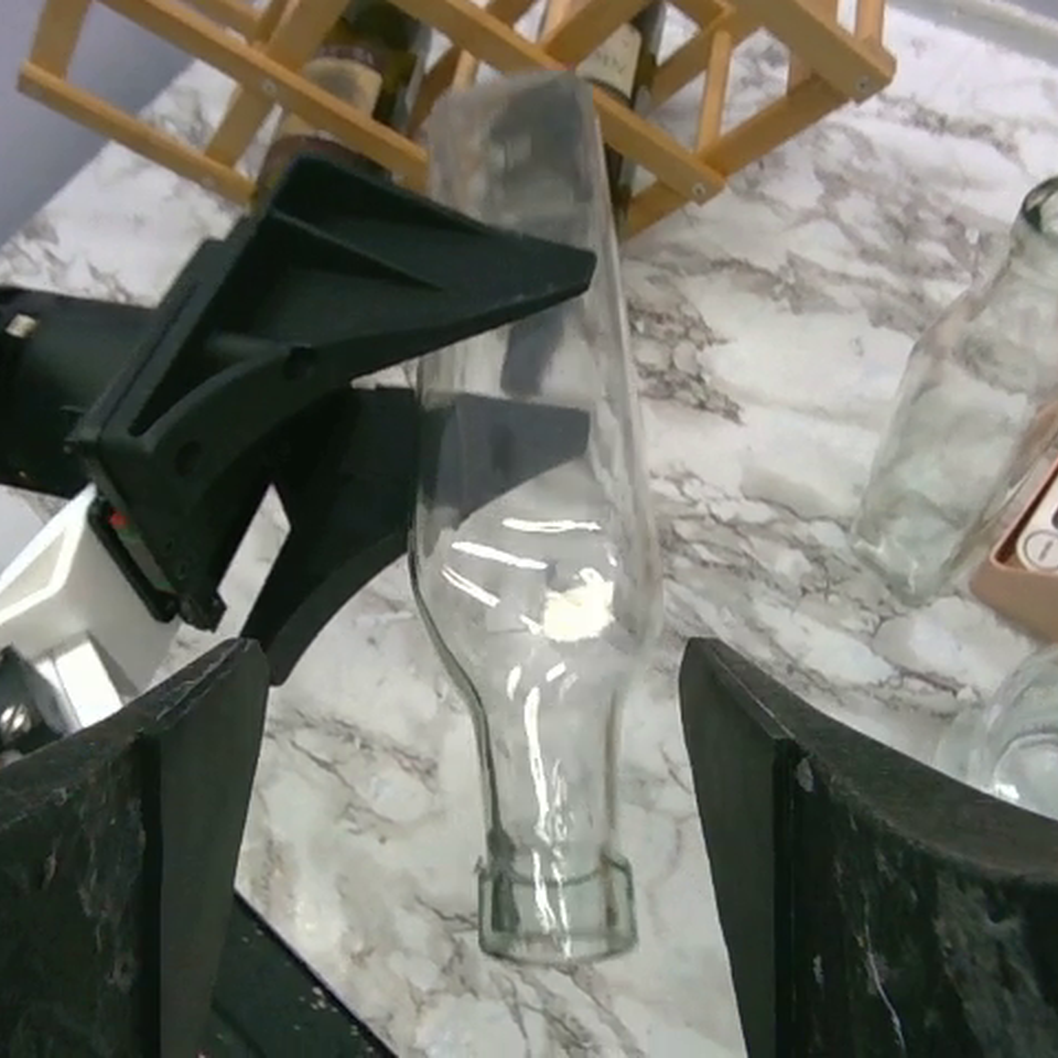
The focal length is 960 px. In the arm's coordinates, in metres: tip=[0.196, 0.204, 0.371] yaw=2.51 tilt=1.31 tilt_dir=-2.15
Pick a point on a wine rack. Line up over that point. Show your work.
Wine rack: pixel (832, 60)
Where the gripper would land: (538, 739)
Error right in the picture ≈ 0.118 m
Error up in the picture ≈ 0.326 m
Picture right, in the arm's axes = (cos(yaw), sin(yaw)) = (cos(2.51), sin(2.51)) = (-0.807, 0.590)
Picture up, in the arm's axes = (-sin(yaw), cos(yaw)) = (-0.590, -0.807)
Move = error right × picture right + error up × picture up = 0.118 × (-0.807, 0.590) + 0.326 × (-0.590, -0.807) = (-0.288, -0.193) m
Goal = tip + move = (0.196, 0.204) + (-0.288, -0.193) = (-0.092, 0.011) m
Length of the move = √((-0.288)² + (-0.193)²) = 0.347 m
Lined up to begin with (within 0.02 m)? 0.347 ≥ 0.02, so no
